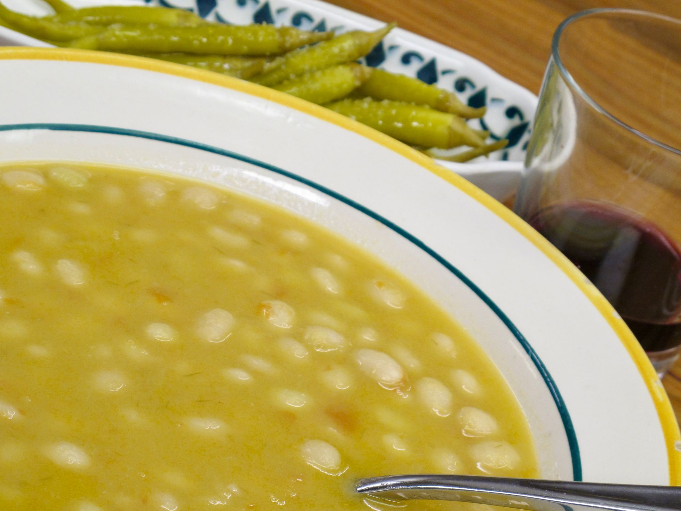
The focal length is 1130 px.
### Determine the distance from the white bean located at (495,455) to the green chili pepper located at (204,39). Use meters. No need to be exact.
0.18

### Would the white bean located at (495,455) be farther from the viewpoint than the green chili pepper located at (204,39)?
No.

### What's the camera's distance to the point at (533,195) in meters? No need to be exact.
0.32

